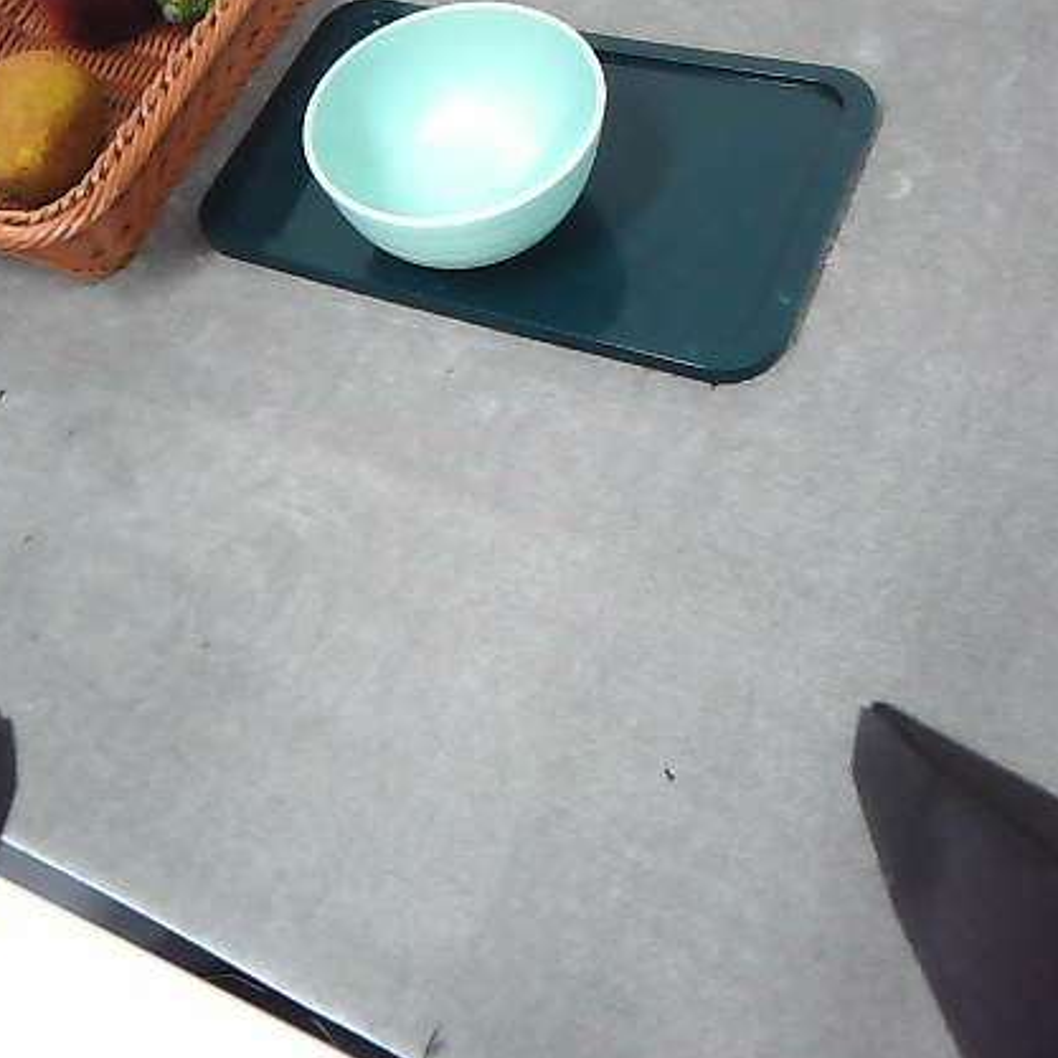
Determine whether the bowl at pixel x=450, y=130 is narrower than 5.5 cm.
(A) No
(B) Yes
A
